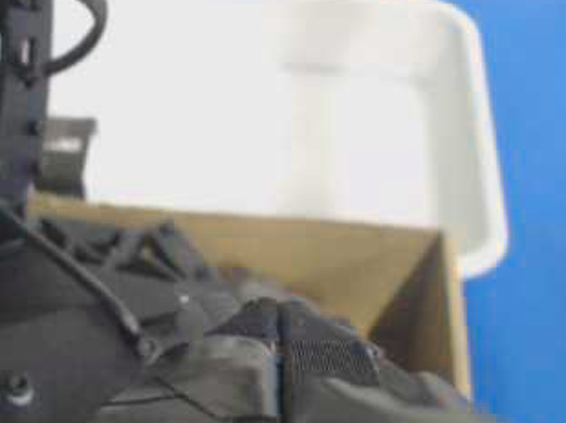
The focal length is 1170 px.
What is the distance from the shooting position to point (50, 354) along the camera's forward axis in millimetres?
293

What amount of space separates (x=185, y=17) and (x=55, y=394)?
0.427 meters

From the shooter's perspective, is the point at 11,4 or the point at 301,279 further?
the point at 301,279

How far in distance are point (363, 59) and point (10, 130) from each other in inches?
15.52

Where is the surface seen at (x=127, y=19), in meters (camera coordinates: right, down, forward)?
(-0.090, -0.111, 0.686)

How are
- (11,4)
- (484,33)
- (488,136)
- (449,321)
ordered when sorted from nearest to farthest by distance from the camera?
1. (11,4)
2. (449,321)
3. (488,136)
4. (484,33)

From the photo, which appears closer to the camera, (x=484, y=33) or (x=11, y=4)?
(x=11, y=4)

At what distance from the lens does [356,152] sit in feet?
2.118

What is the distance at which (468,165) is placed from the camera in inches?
23.97

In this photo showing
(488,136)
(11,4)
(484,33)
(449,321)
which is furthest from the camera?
(484,33)

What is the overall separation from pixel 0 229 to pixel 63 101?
34.6 cm

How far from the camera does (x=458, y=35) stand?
67.2 cm

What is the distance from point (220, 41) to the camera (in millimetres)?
692

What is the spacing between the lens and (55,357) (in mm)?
293

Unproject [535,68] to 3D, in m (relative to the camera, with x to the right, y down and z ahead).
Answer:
(0.155, -0.087, 0.718)

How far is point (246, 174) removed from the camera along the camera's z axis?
625 millimetres

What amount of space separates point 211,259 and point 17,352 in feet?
0.764

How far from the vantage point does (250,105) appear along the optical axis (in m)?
0.667

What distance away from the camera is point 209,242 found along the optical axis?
51.5 cm

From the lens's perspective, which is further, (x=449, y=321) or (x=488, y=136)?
(x=488, y=136)

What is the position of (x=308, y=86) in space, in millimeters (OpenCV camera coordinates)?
(15, -72, 685)
